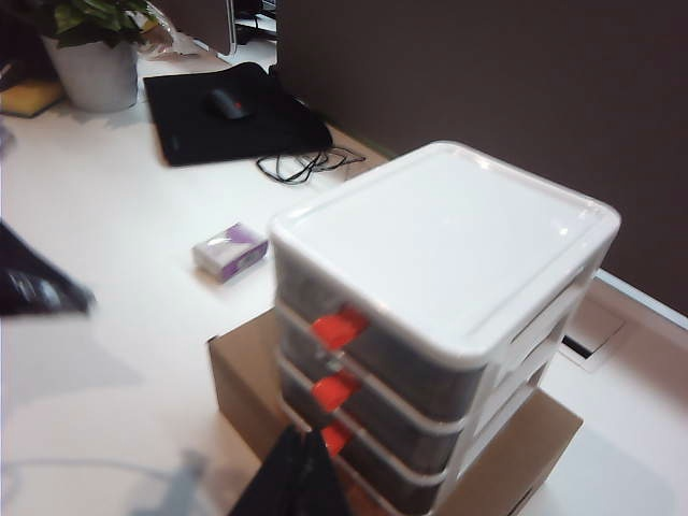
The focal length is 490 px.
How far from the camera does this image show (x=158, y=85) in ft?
3.298

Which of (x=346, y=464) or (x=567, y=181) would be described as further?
(x=567, y=181)

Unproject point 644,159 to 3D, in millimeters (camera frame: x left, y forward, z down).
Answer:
(-319, 533, -105)

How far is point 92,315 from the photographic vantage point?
53.0 cm

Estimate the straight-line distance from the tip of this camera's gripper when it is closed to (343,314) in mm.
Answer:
134

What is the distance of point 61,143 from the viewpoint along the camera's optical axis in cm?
83.3

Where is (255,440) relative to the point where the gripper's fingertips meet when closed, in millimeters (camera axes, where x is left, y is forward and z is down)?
(68, 300, 111)

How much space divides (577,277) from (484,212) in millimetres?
62

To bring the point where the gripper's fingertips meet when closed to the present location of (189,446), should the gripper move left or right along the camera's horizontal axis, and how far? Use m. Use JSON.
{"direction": "left", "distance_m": 0.128}

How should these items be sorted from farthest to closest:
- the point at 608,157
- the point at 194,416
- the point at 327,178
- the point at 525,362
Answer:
the point at 327,178, the point at 608,157, the point at 194,416, the point at 525,362

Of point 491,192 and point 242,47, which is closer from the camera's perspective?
point 491,192

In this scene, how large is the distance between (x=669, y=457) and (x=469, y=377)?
0.364 metres

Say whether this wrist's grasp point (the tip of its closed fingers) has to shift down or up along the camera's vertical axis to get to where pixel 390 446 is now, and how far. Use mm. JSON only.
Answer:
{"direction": "down", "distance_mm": 61}

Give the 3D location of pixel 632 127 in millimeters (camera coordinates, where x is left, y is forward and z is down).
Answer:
(-305, 531, -139)

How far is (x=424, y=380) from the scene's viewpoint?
0.692 ft

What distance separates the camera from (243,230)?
61.8cm

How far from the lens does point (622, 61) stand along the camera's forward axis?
51.4 centimetres

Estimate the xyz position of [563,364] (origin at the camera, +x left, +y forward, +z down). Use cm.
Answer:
(-22.6, 52.0, 11.5)

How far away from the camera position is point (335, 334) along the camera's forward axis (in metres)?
0.226

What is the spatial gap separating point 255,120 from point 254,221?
0.297 metres

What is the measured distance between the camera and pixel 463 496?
0.309 meters

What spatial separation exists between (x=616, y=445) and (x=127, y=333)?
490mm

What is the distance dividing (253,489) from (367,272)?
157mm

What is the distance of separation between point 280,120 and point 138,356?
555 millimetres

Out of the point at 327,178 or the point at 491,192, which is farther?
the point at 327,178

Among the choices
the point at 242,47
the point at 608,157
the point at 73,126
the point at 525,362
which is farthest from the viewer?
the point at 242,47

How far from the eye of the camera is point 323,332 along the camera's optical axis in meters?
0.230
